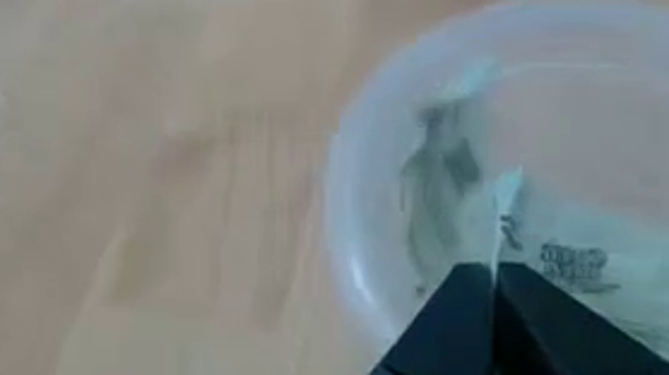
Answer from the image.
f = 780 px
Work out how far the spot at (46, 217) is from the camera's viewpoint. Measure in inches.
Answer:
Roughly 7.9 in.
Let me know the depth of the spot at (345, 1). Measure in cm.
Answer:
Roughly 24.2 cm.
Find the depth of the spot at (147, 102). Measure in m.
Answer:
Roughly 0.222 m.
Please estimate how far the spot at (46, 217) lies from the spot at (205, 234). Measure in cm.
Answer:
Roughly 4.0 cm.
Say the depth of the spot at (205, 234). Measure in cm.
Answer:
Roughly 19.4 cm.
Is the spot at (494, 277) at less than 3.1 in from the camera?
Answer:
Nope.
